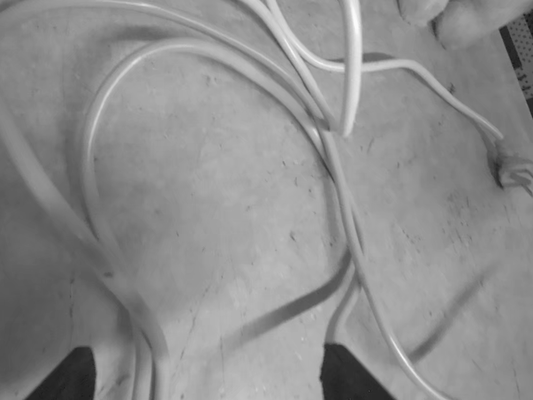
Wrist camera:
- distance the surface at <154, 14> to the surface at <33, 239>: 0.139 m.
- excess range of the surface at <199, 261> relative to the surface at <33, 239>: 0.047 m.
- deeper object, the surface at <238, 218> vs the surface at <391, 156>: The surface at <391, 156>.
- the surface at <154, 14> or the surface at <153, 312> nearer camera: The surface at <153, 312>.
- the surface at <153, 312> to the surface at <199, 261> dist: 0.034 m.
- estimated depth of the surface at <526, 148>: 0.476 m.
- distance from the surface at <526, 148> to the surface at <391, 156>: 0.286 m.
